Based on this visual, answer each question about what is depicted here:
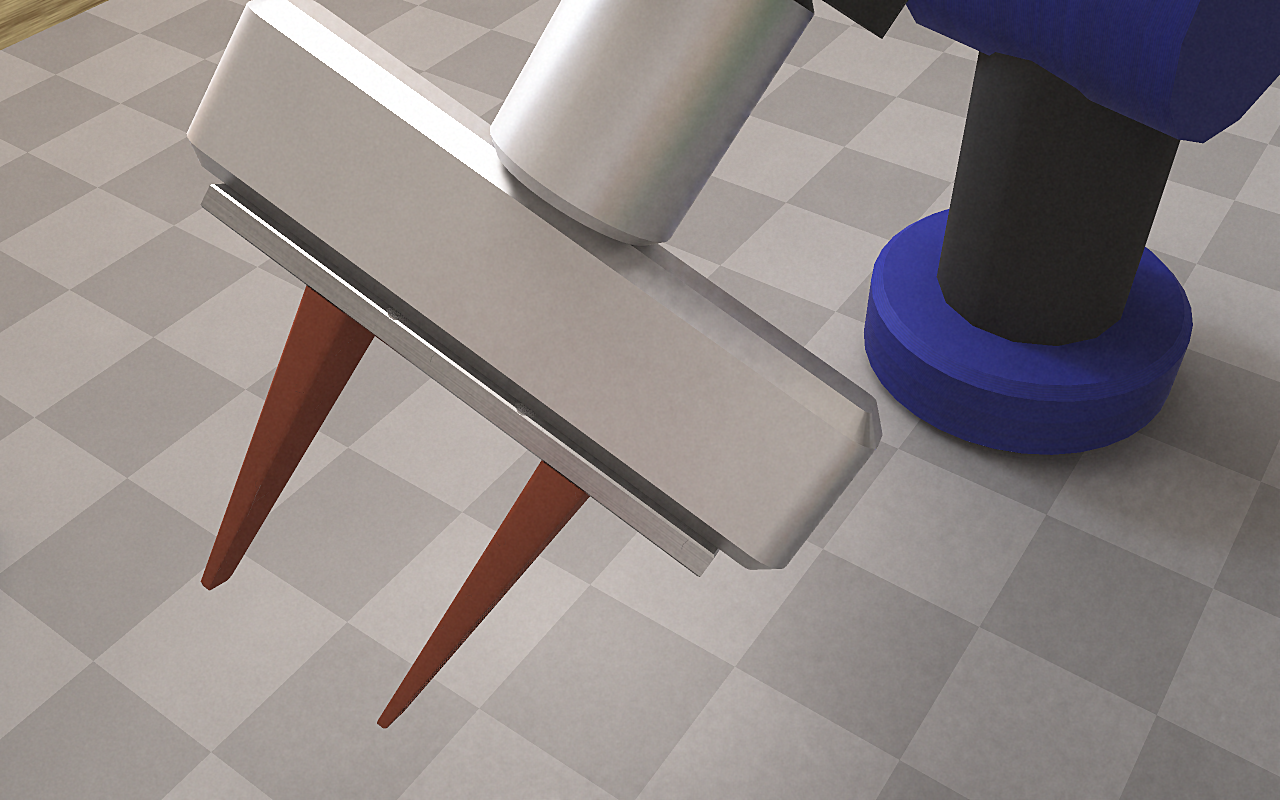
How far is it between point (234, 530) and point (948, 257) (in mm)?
280

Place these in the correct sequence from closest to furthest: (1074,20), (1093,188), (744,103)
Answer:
(744,103), (1074,20), (1093,188)

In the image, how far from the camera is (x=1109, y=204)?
0.39 m

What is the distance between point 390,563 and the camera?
0.41 m

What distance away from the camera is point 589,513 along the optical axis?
1.398 feet

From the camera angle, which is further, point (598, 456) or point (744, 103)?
point (598, 456)

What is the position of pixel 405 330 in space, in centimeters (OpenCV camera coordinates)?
(-4.9, -1.4, 24.9)

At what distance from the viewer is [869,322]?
469 millimetres

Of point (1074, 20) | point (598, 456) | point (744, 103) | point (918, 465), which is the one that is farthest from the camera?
point (918, 465)

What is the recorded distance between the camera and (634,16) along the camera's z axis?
212mm

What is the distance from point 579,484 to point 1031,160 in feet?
0.72

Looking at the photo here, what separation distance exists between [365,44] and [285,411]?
0.08 m

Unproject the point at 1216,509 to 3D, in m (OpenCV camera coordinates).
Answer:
(0.203, 0.039, 0.420)

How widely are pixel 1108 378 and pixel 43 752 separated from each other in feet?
1.21

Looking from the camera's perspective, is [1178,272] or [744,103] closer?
[744,103]

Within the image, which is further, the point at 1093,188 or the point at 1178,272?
the point at 1178,272

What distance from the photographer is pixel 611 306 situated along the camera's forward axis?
0.23 meters

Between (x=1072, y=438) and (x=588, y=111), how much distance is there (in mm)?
277

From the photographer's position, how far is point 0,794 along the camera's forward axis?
35.3 centimetres

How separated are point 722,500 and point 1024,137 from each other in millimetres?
210

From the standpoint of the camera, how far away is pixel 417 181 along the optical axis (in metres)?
0.24

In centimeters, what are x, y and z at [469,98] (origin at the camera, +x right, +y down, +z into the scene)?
(-9.1, -16.1, 63.7)

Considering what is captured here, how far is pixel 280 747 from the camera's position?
362mm
